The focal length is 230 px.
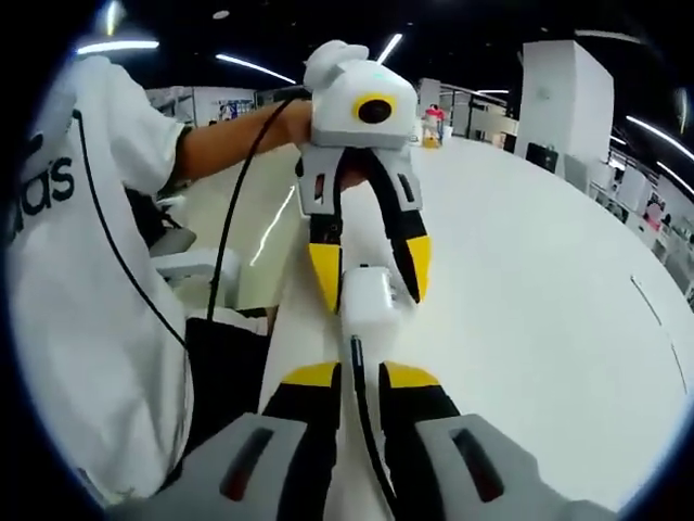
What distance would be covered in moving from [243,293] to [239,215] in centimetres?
116.1

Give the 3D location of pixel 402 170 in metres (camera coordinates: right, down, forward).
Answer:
(0.035, -0.074, 0.168)

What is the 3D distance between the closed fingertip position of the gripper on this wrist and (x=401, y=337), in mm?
33

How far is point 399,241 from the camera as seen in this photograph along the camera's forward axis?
6.68 inches

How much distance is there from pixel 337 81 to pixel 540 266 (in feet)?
0.94

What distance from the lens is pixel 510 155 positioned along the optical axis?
1131 millimetres

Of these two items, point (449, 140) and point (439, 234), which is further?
point (449, 140)

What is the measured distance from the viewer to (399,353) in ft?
0.47

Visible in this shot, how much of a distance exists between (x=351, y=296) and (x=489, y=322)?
0.382ft

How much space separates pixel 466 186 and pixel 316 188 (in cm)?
40.9

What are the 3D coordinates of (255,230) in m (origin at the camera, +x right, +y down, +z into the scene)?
(-0.888, -0.289, 1.807)

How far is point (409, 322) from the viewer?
0.17m

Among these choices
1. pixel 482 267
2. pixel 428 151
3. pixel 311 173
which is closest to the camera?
pixel 311 173

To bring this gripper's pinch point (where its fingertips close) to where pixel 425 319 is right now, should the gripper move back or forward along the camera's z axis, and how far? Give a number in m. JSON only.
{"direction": "forward", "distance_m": 0.039}

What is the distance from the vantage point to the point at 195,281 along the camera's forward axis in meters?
1.23

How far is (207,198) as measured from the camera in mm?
2357

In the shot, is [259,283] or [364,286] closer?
[364,286]

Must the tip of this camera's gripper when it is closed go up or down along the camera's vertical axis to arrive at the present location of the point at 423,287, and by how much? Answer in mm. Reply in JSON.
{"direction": "up", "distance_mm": 38}

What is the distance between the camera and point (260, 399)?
0.11 metres

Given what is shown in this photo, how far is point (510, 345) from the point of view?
14.2 cm

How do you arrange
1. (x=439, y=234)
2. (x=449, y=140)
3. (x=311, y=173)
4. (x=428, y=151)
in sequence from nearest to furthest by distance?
1. (x=311, y=173)
2. (x=439, y=234)
3. (x=428, y=151)
4. (x=449, y=140)

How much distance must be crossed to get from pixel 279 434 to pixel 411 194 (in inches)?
6.68

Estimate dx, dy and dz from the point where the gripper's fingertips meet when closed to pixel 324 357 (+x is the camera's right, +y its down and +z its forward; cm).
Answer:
(-3.4, 0.6, 1.3)

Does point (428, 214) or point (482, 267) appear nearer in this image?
point (482, 267)

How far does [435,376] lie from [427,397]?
0.06m

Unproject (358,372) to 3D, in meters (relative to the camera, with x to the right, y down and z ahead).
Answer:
(0.000, 0.059, 0.115)

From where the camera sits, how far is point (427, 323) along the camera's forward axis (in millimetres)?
164
